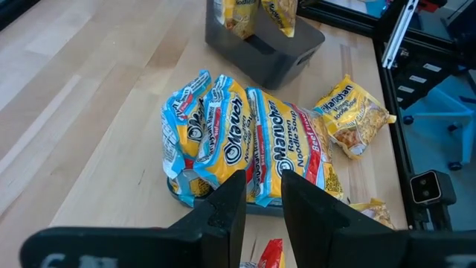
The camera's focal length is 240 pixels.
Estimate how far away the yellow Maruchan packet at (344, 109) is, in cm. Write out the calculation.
Physical span ≈ 10.4 cm
Edges: (328, 94), (373, 137)
Span in pixels = √((373 - 328)² + (137 - 94)²) = 62 px
Distance from the camera = focal length × physical span / span in pixels = 240 × 10.4 / 62 = 40.3 cm
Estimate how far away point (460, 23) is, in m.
2.67
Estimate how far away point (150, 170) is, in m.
0.33
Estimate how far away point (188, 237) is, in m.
0.04
